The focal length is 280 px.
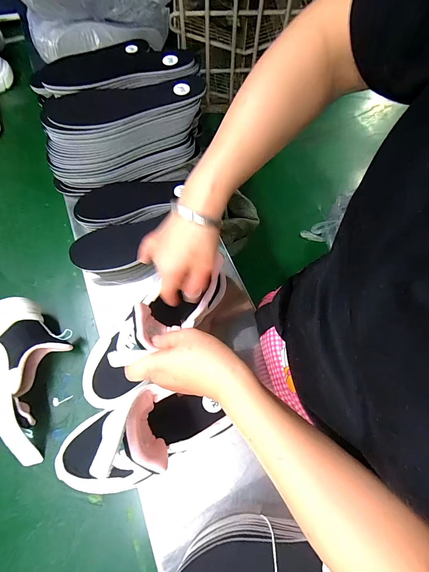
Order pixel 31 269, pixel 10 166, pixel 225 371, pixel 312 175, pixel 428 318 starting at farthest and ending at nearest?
1. pixel 312 175
2. pixel 10 166
3. pixel 31 269
4. pixel 225 371
5. pixel 428 318

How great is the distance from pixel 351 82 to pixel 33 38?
76.9cm

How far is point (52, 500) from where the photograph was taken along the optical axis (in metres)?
0.36

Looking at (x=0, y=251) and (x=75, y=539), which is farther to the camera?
(x=0, y=251)

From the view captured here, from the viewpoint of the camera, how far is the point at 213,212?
0.26 m

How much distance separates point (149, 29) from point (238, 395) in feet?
2.82

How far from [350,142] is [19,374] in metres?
1.86

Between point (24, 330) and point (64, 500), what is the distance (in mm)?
228

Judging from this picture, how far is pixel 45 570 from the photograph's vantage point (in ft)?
1.10

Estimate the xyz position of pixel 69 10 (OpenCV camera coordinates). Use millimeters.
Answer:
(-302, -575, 593)

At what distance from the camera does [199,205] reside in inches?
9.90

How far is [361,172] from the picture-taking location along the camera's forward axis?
1.76m

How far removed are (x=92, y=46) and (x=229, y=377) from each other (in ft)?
2.59

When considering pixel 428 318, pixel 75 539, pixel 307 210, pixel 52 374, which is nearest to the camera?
pixel 428 318

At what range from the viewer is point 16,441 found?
359mm

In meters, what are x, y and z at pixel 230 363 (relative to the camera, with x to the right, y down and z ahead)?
(0.014, 0.067, 0.247)

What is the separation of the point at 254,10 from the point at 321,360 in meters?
1.58

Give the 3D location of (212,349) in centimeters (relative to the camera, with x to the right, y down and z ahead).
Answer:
(-0.2, 5.6, 25.2)

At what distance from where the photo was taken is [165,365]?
25.9cm

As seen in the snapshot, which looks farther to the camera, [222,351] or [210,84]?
[210,84]

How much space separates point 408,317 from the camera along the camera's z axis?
0.543 feet

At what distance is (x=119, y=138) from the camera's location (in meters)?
0.47

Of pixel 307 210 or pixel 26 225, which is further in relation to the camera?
pixel 307 210
